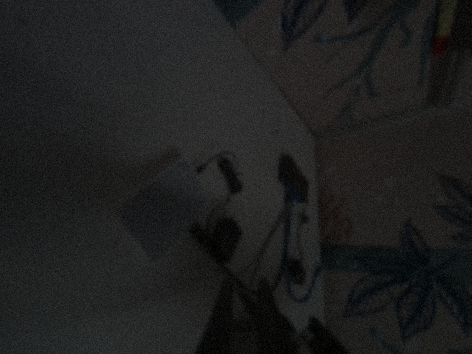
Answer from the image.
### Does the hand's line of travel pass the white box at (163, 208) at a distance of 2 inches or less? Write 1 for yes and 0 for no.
0

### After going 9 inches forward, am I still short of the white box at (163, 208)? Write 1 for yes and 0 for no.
0

